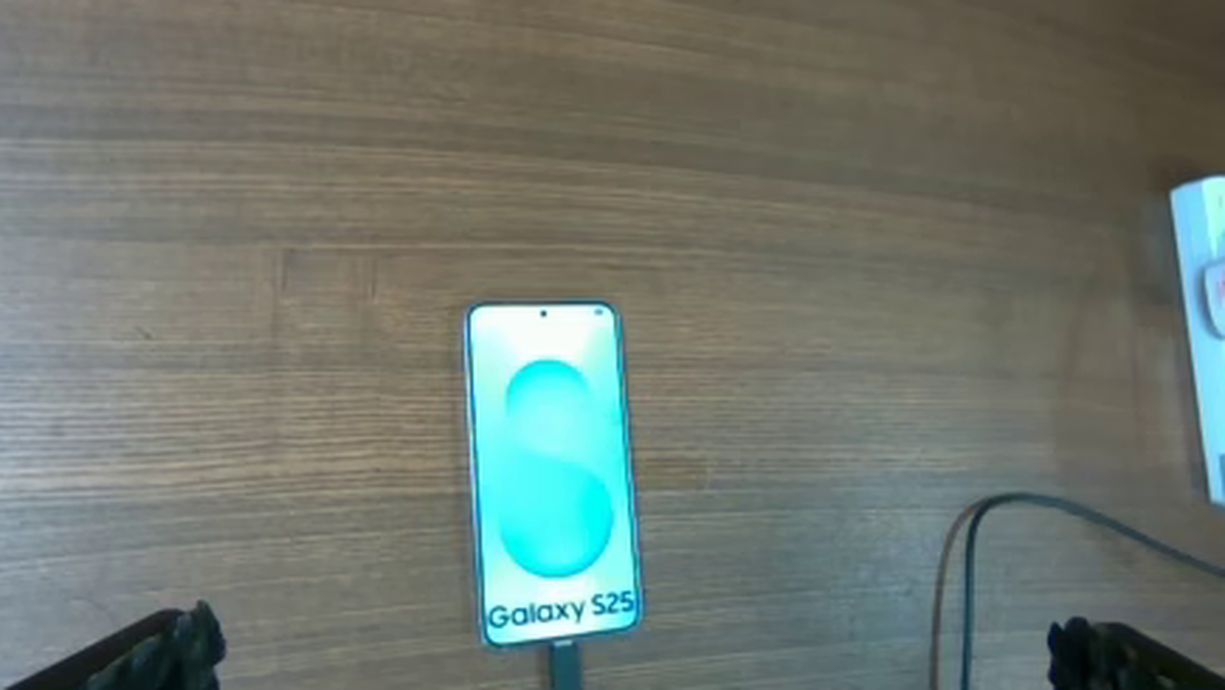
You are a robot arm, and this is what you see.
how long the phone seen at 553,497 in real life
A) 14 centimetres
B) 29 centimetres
A) 14 centimetres

